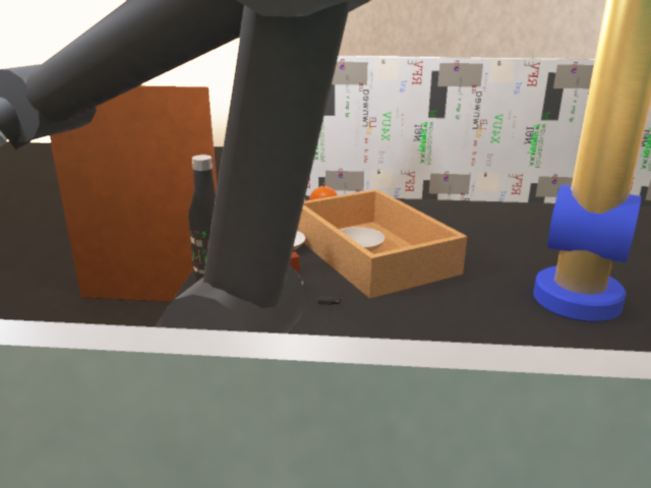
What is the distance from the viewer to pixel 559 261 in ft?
2.986

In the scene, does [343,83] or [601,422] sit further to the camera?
[343,83]

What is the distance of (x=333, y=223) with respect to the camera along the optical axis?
3.957ft

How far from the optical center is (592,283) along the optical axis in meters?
0.878

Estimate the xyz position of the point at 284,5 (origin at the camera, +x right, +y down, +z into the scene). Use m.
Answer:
(-0.026, -0.153, 0.358)

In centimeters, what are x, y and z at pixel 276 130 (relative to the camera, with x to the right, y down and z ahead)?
(-3.7, -8.4, 41.6)

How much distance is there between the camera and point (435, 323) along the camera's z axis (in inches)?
34.31

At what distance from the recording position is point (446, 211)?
4.347 feet

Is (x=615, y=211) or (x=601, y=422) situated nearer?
(x=601, y=422)

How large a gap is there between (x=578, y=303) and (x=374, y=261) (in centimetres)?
32.1

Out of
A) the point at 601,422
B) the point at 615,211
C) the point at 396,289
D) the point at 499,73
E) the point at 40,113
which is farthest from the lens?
the point at 499,73

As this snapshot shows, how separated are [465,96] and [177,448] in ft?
4.437

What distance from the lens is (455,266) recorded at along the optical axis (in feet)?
3.321

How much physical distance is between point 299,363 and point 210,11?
12.30 inches

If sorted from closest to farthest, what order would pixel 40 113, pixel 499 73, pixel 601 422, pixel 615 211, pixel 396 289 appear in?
pixel 601 422
pixel 40 113
pixel 615 211
pixel 396 289
pixel 499 73

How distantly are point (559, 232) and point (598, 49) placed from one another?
0.266 meters

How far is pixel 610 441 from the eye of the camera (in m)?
0.248

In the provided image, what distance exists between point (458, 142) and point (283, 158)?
3.820ft

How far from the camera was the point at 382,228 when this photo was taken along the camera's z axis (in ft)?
4.010

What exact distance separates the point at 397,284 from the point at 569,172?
81.3 centimetres

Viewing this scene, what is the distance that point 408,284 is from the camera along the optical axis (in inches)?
38.33

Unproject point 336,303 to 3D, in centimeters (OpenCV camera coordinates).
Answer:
(1.8, 9.8, 92.1)

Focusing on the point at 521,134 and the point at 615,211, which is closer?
the point at 615,211
